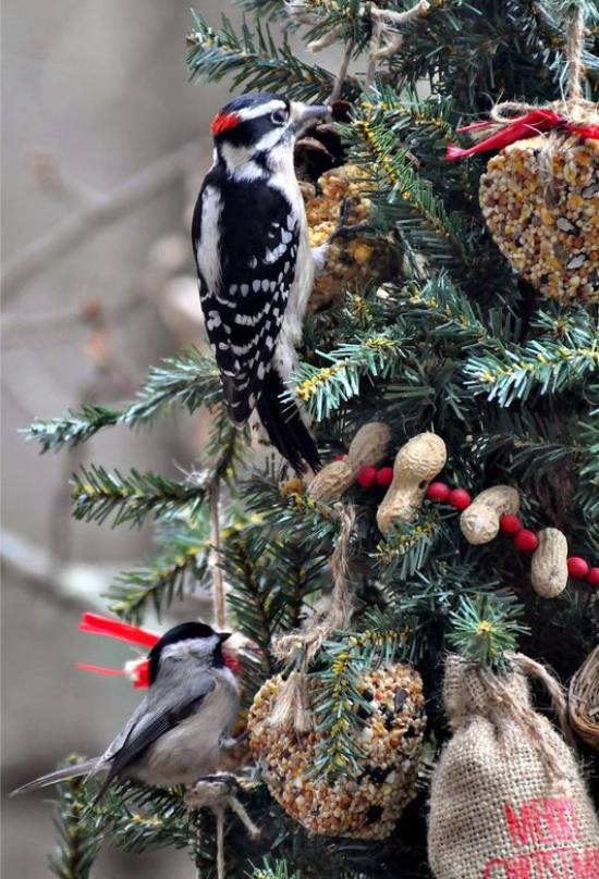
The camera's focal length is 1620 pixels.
<question>Whats the length of the red ribbon bow at (131,636)
Report lengths in millimetres.</question>
<answer>Best guess, 70 mm.</answer>
<question>What distance separates the birdseed ornament ball at (375,769) from the camera (millimetres)?</question>
<answer>The camera is 585 mm from the birdseed ornament ball at (375,769).</answer>
<question>Looking at the downy woodpecker, how wide is it (millimetres)?</question>
<answer>About 54 mm, judging by the image.</answer>
<question>How long is the downy woodpecker, measured along its longest visible side (millimetres)?</question>
<answer>Around 164 mm long.</answer>
<question>Can you estimate how wide the birdseed ornament ball at (375,769) actually is (millimetres)?</question>
<answer>It measures about 70 mm.</answer>
<question>Please compute the straight-line distance between the birdseed ornament ball at (375,769) and the red ribbon bow at (131,636). Report lengths in millimetres.</question>
<answer>Somewhere around 157 mm.</answer>
